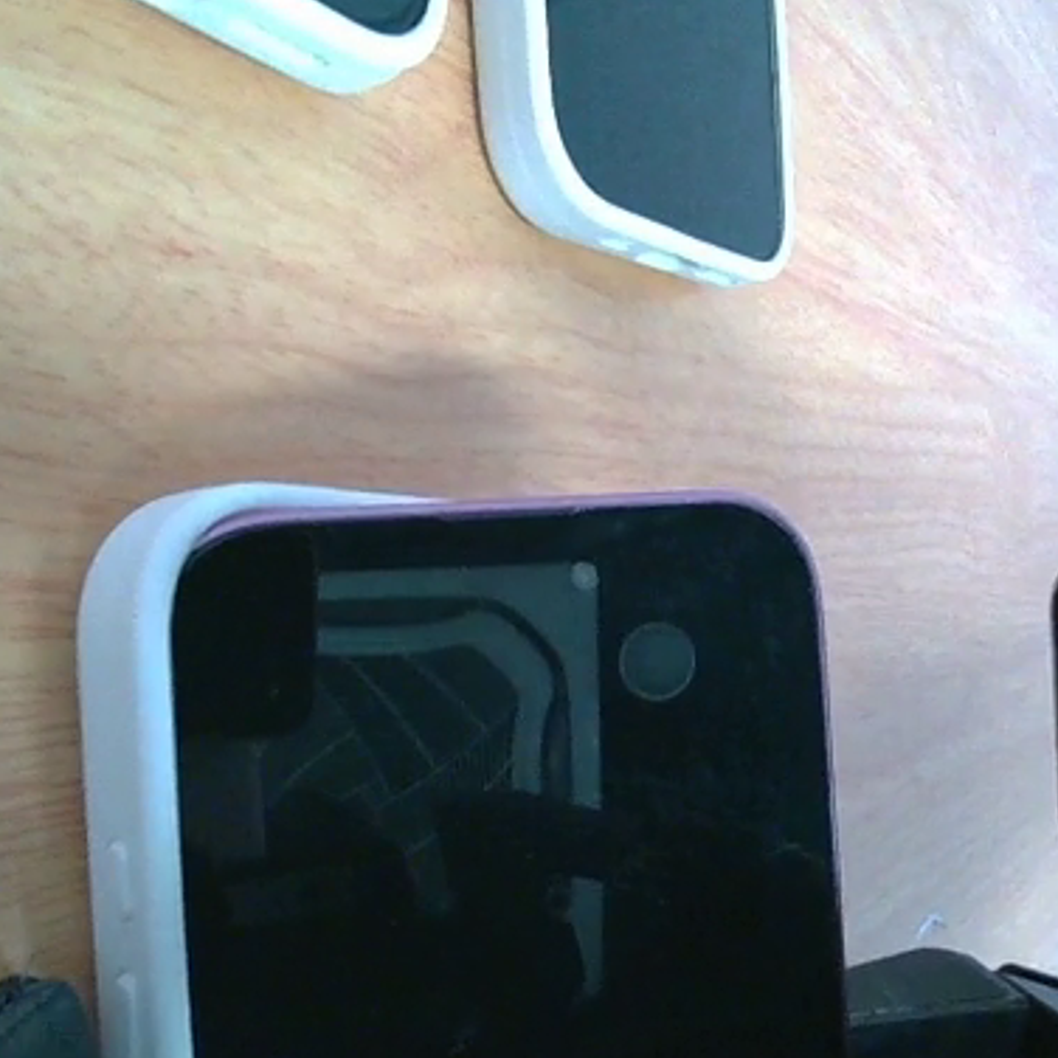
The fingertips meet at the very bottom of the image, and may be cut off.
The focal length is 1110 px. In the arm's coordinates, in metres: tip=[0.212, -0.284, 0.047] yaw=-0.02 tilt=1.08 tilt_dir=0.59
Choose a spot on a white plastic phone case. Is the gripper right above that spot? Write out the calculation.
White plastic phone case: at (291, 32)
Spot straight below the gripper: (412, 1016)
Offset right in the picture ≈ -0.010 m
Offset up in the picture ≈ 0.098 m
Picture right, in the arm's axes = (cos(yaw), sin(yaw)) = (cos(-0.02), sin(-0.02)) = (1.000, -0.020)
Picture up, in the arm's axes = (-sin(yaw), cos(yaw)) = (0.020, 1.000)
Move = offset right × picture right + offset up × picture up = -0.010 × (1.000, -0.020) + 0.098 × (0.020, 1.000) = (-0.008, 0.098) m
Goal = tip + move = (0.212, -0.284) + (-0.008, 0.098) = (0.204, -0.186) m
Distance to move = √((-0.008)² + 0.098²) = 0.098 m
Lined up (within 0.02 m)? 0.098 ≥ 0.02, so no
